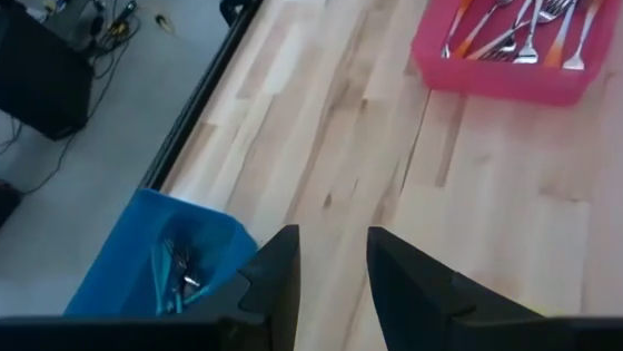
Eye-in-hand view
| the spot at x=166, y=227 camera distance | 500 mm |
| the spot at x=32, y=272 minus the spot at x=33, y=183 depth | -317 mm |
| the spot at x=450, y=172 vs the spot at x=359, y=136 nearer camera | The spot at x=450, y=172 |
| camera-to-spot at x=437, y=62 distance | 411 mm |
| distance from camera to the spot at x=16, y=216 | 1917 mm |
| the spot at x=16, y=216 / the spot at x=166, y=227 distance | 2016 mm |
